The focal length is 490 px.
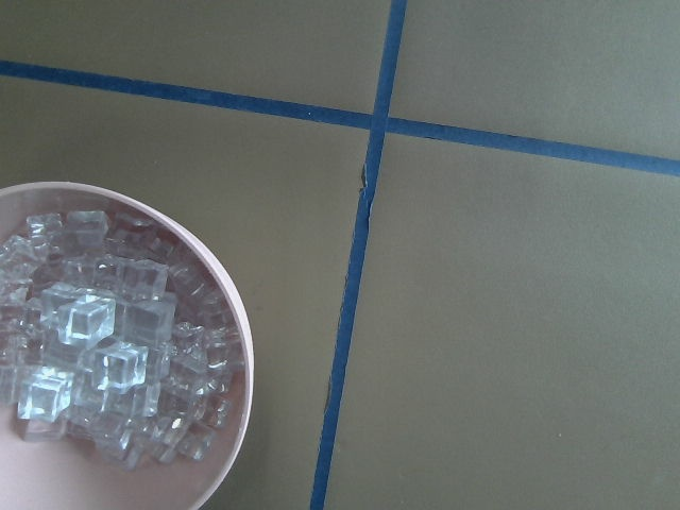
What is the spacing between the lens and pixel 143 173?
34.6cm

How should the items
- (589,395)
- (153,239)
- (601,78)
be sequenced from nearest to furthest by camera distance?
1. (153,239)
2. (601,78)
3. (589,395)

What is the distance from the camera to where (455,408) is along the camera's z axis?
1.158 feet

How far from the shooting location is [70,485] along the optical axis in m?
0.317

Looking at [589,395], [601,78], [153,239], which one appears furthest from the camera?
[589,395]

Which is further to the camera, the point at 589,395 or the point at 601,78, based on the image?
the point at 589,395

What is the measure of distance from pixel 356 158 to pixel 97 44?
196 mm

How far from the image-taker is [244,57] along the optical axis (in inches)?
13.19

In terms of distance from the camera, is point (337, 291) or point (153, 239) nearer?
point (153, 239)

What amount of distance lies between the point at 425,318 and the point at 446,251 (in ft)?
0.163

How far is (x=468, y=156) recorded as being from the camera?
335 millimetres

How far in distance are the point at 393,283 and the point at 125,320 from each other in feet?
0.573

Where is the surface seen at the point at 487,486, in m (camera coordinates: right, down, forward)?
(0.106, 0.170, 0.358)

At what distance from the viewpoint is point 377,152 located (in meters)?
0.337

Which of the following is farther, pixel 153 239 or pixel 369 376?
pixel 369 376

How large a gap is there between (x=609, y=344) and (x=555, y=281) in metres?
0.060

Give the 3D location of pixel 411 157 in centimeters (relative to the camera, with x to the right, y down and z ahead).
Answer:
(4.8, -6.6, 33.6)

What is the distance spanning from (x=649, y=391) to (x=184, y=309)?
32.3 cm

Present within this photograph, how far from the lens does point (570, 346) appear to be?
34.5 cm

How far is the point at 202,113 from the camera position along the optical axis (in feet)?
1.116

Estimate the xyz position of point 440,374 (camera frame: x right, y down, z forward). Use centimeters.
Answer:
(7.1, 8.7, 35.1)

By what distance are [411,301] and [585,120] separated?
16.8 centimetres

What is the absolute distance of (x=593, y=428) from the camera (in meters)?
0.350
